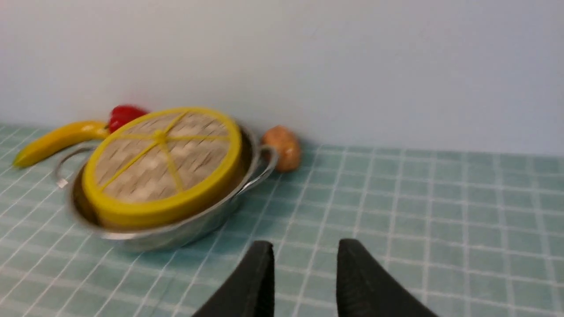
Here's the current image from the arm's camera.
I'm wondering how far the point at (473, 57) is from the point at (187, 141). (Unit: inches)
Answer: roughly 16.7 inches
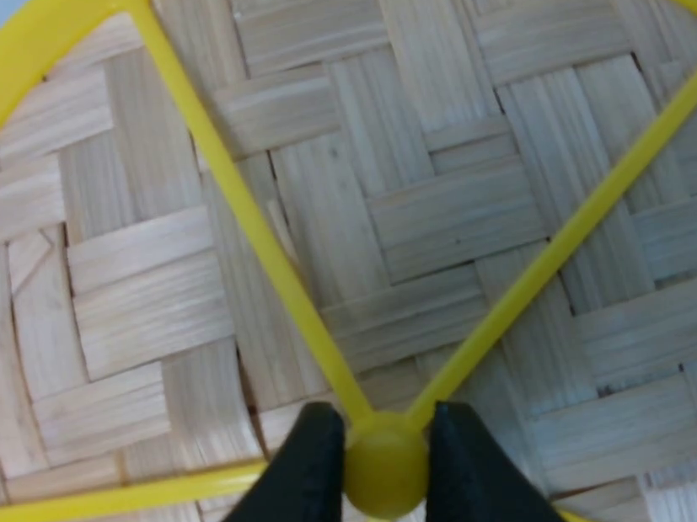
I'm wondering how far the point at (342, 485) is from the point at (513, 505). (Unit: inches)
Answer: roughly 1.4 inches
